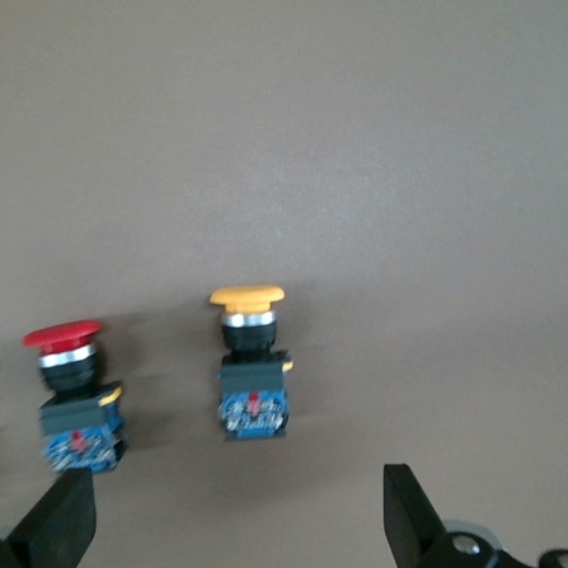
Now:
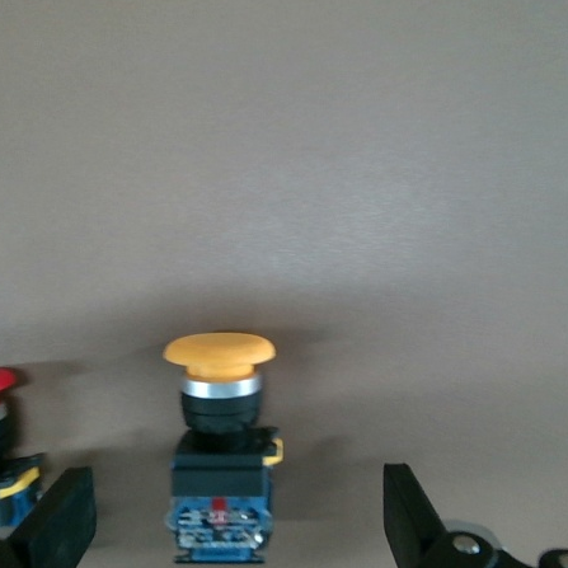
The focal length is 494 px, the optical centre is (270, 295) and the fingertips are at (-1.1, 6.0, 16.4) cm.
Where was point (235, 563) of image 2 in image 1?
[266, 438]
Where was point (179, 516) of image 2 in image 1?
[227, 408]
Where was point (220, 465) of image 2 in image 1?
[253, 371]
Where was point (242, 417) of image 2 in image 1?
[265, 338]
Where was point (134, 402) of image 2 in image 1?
[183, 339]
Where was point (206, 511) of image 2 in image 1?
[245, 402]
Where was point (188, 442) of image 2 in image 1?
[229, 357]
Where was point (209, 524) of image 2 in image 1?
[247, 412]
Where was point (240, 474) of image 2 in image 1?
[266, 377]
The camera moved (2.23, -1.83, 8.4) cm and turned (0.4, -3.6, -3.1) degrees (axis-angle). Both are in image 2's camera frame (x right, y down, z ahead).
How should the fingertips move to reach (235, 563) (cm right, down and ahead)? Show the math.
Same point in image 1: (266, 438)
Lens distortion: small
With the camera's turn undone = (266, 438) rotated by (-0.4, 3.6, 3.1) degrees = (289, 442)
Disparity in y = 442 - 563 = -121 px
Pixels from centre = 442 - 295 = 147 px
Depth = (focal length * move down - pixels from centre * move ahead) / disparity = (494 * (-1.83) - 147 * 8.4) / (-121) = (-904.02 - 1234.8) / (-121) = -2138.82 / (-121) = 17.7 cm
Right of the camera ≈ -1.3 cm
Down from the camera ≈ 9.8 cm
From the fingertips = (right, down, depth) - fingertips = (-1.3, 9.8, 17.7) - (-1.1, 6.0, 16.4) = (-0.2, 3.8, 1.3) cm
Would closing now pinch that exact spot? no
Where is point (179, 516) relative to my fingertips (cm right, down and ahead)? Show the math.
Same point in image 1: (227, 408)
Lens distortion: small
With the camera's turn undone = (227, 408) rotated by (-0.4, 3.6, 3.1) degrees = (252, 410)
Disparity in y = 410 - 516 = -106 px
Pixels from centre = 410 - 295 = 115 px
Depth = (focal length * move down - pixels from centre * move ahead) / disparity = (494 * (-1.83) - 115 * 8.4) / (-106) = (-904.02 - 966) / (-106) = -1870.02 / (-106) = 17.6 cm
Right of the camera = (x - centre x) * depth / focal length = (179 - 270) * 17.6 / 494 = -3.2 cm
Down from the camera = (y - centre y) * depth / focal length = (516 - 295) * 17.6 / 494 = 7.9 cm
From the fingertips = (right, down, depth) - fingertips = (-3.2, 7.9, 17.6) - (-1.1, 6.0, 16.4) = (-2.1, 1.9, 1.2) cm
Would closing now pinch that exact spot? no
